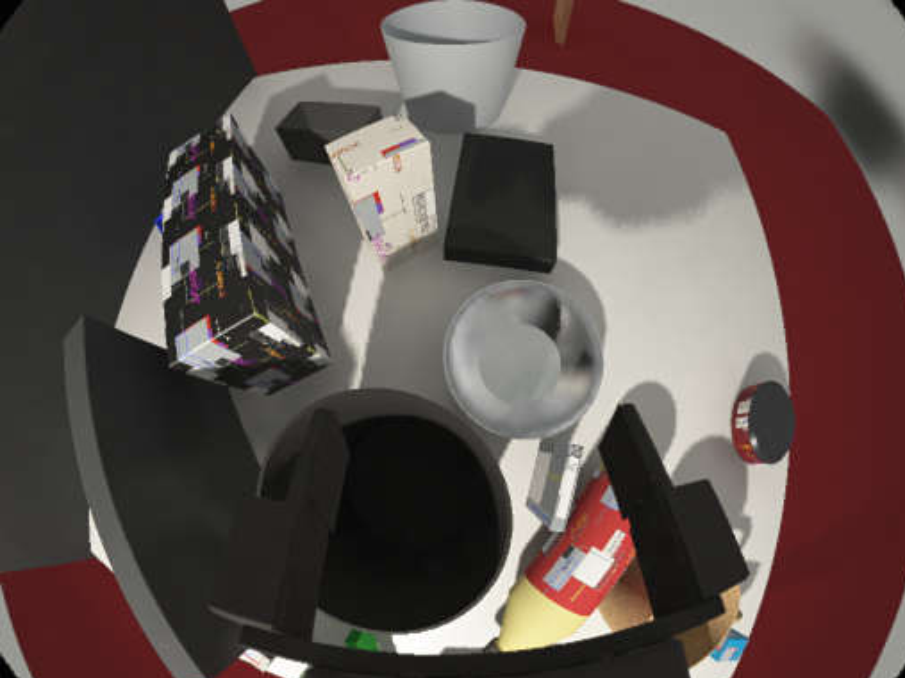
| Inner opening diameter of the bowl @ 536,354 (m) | 0.121 m |
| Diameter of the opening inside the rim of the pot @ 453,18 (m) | 0.150 m |
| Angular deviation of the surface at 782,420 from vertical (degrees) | 90° |
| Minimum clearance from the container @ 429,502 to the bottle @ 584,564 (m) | 0.053 m |
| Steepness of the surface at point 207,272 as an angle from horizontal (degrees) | 0° |
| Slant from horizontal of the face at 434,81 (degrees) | 83° |
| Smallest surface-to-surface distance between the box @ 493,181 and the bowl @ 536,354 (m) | 0.028 m |
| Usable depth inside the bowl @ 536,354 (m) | 0.028 m |
